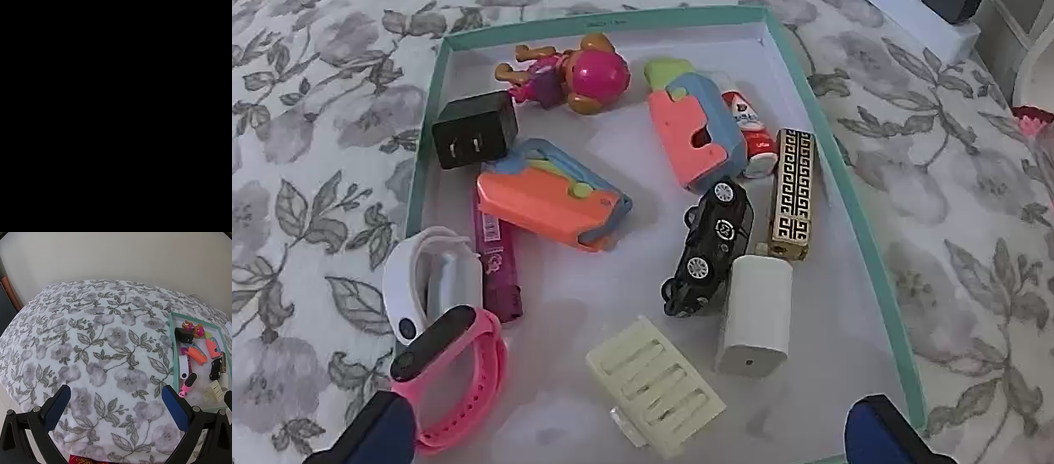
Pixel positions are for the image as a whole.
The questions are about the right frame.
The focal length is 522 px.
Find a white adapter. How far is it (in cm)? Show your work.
Pixel: (757, 315)
Opposite edges: (725, 312), (790, 322)
Apparent size = √((790 - 725)² + (322 - 312)²) = 66 px
Physical size ≈ 2.8 cm
Depth = focal length × physical size / apparent size = 522 × 2.8 / 66 = 22.1 cm
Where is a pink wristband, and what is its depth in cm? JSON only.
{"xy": [460, 382], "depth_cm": 23.5}
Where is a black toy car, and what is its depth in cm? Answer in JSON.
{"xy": [711, 249], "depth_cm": 23.3}
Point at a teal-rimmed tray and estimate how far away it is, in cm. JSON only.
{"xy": [862, 238], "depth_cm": 24.6}
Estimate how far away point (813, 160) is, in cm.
28.3
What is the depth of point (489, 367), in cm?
22.5
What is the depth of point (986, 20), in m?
0.420
